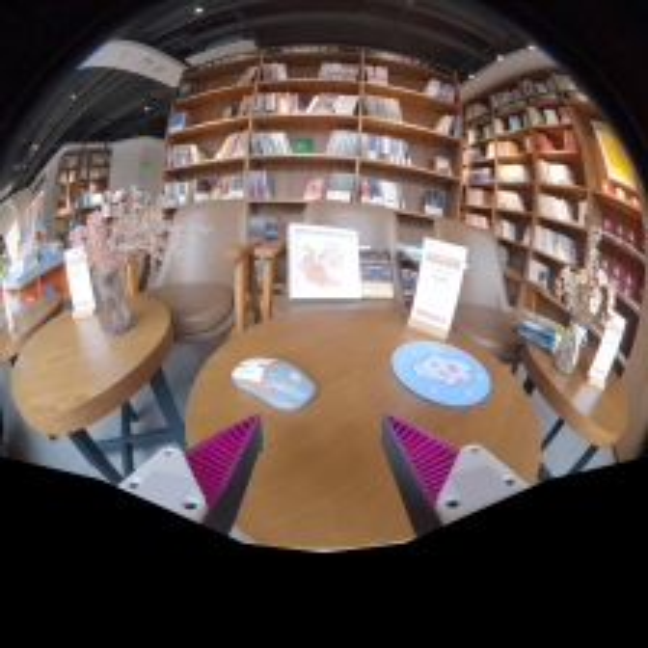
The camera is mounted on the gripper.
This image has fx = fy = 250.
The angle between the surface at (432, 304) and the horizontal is 90°.
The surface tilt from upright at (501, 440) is 90°.
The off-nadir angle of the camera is 63°.
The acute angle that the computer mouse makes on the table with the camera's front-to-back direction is 68°.
